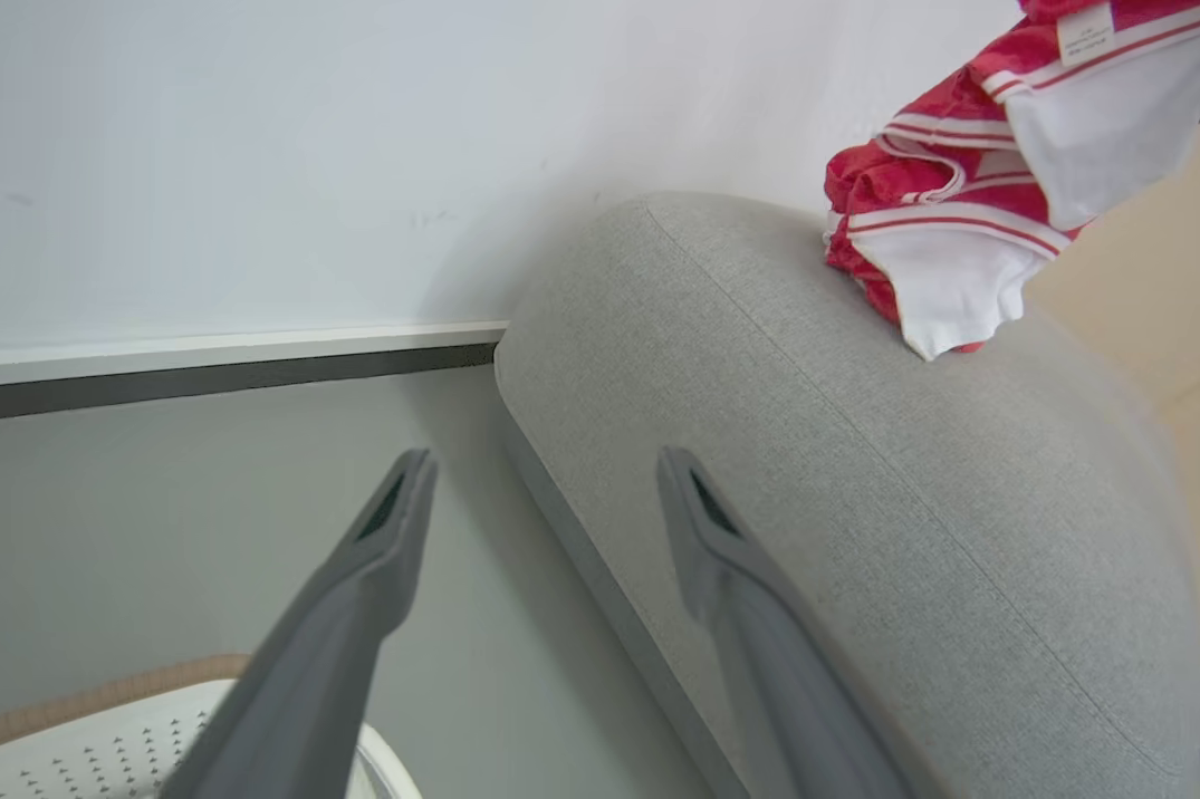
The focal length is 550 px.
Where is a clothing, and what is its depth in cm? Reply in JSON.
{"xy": [946, 207], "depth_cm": 36.6}
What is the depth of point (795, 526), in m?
0.343
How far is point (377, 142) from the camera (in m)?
0.428
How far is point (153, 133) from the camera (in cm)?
34.2
